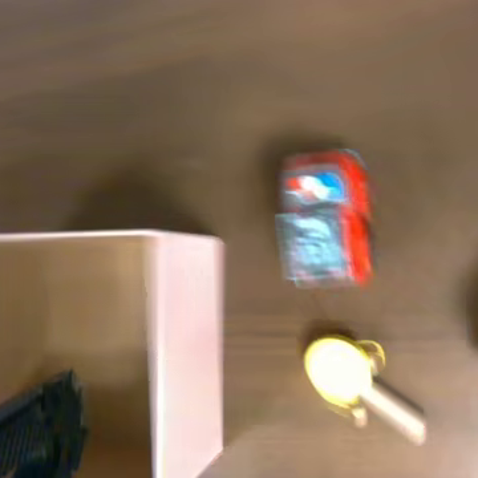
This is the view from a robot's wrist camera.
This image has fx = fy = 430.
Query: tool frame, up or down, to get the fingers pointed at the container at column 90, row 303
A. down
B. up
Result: A
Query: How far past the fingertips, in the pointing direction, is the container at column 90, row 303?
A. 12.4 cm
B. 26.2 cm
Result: B
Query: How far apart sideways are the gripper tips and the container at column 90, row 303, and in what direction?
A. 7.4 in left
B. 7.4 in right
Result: A
